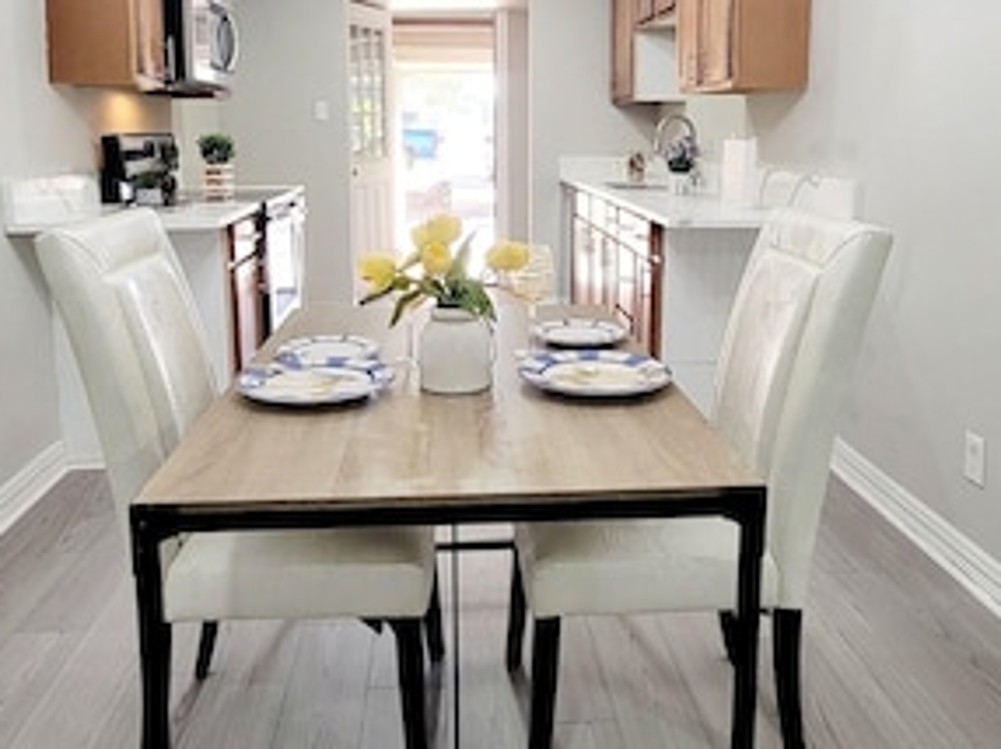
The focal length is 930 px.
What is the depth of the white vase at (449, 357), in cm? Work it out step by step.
Edge pixels: (454, 308), (454, 396)
True size ≈ 15.2 cm
Apparent size = 396 - 308 = 88 px
Distance from the camera = focal length · true size / apparent size = 930 · 15.2 / 88 = 160.6 cm
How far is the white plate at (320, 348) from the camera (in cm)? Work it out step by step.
Edge pixels: (272, 353), (381, 352)
True size ≈ 21.7 cm
Apparent size = √((381 - 272)² + (353 - 352)²) = 109 px
Distance from the camera = focal length · true size / apparent size = 930 · 21.7 / 109 = 185.1 cm
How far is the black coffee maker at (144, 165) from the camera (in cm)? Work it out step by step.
Edge pixels: (99, 169), (179, 169)
True size ≈ 33.0 cm
Apparent size = 179 - 99 = 80 px
Distance from the camera = focal length · true size / apparent size = 930 · 33.0 / 80 = 383.6 cm
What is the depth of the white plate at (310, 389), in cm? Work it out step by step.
Edge pixels: (236, 391), (386, 385)
True size ≈ 25.6 cm
Apparent size = √((386 - 236)² + (391 - 385)²) = 150 px
Distance from the camera = focal length · true size / apparent size = 930 · 25.6 / 150 = 158.7 cm
